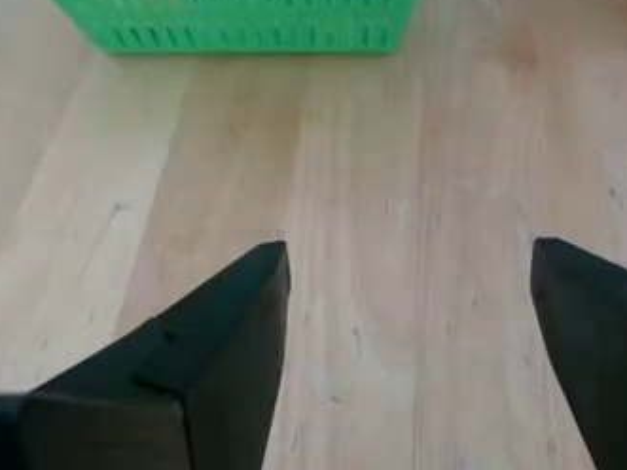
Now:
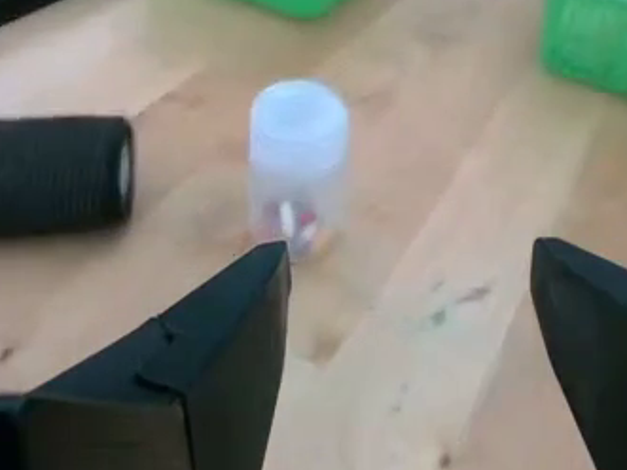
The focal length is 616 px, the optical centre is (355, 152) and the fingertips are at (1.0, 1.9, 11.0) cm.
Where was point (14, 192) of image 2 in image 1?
out of view
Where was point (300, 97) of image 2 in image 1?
out of view
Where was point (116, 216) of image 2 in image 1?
out of view
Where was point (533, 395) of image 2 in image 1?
out of view
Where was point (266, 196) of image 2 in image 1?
out of view
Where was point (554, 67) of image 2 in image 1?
[118, 47]
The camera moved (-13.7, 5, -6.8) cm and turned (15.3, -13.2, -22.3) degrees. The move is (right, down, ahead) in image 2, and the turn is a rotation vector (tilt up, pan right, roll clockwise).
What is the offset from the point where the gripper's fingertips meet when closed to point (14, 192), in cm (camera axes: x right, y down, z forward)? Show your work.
Same point in image 1: out of view, so can't triangulate
Depth ≈ 21.0 cm
Right of the camera = (x − centre x) × depth / focal length = (14 − 355) × 21.0 / 616 = -11.6 cm
Down from the camera = (y − centre y) × depth / focal length = (192 − 152) × 21.0 / 616 = 1.4 cm
From the fingertips = (right, down, depth) − fingertips = (-11.6, 1.4, 21.0) − (1.0, 1.9, 11.0) = (-12.6, -0.5, 10.0) cm
If I closed now, would that point be between the fingertips? no
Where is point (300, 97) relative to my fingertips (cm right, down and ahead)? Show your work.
Same point in image 1: out of view, so can't triangulate
Depth ≈ 21.0 cm
Right of the camera = (x − centre x) × depth / focal length = (300 − 355) × 21.0 / 616 = -1.9 cm
Down from the camera = (y − centre y) × depth / focal length = (97 − 152) × 21.0 / 616 = -1.9 cm
From the fingertips = (right, down, depth) − fingertips = (-1.9, -1.9, 21.0) − (1.0, 1.9, 11.0) = (-2.9, -3.8, 10.0) cm
If I closed now, would that point be between the fingertips? no
